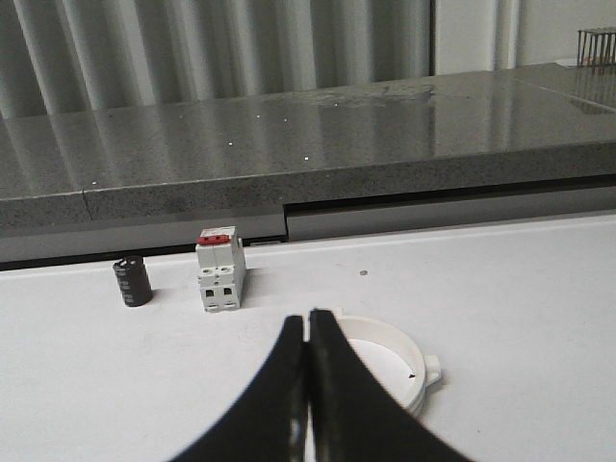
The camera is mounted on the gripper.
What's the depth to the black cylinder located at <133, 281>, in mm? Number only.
489

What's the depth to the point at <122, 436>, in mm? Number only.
345

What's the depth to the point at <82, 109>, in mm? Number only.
1137

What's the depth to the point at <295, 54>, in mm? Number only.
1062

